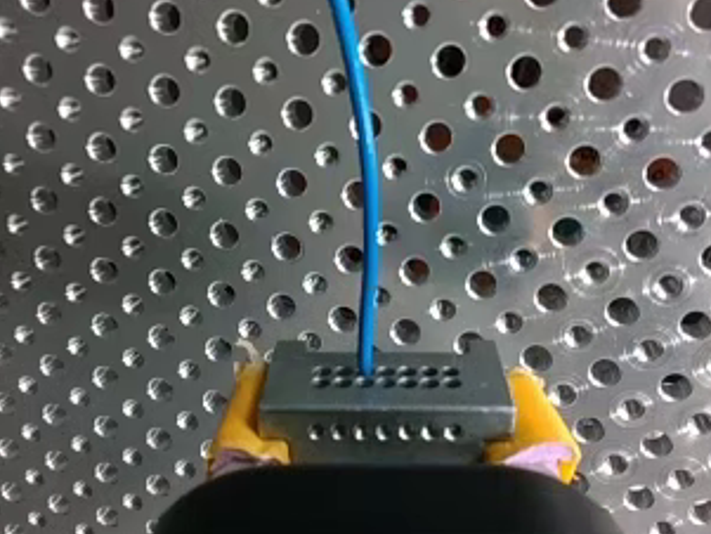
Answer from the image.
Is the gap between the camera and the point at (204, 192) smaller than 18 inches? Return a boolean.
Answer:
True
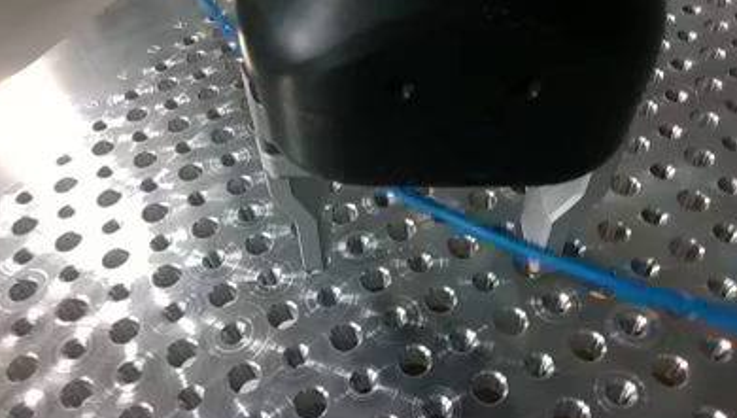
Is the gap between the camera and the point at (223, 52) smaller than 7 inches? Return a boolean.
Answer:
False
